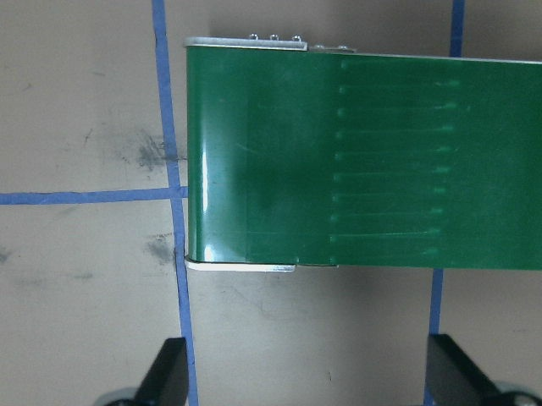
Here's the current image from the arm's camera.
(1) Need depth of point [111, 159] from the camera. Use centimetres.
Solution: 34.2 centimetres
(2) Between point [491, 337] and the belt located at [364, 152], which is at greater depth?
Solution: point [491, 337]
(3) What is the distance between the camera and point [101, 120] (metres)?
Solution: 0.334 metres
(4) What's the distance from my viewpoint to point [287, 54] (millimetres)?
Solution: 259 millimetres
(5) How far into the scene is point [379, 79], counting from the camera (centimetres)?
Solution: 26.5 centimetres
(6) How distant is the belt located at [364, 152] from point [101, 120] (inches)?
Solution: 8.7 inches
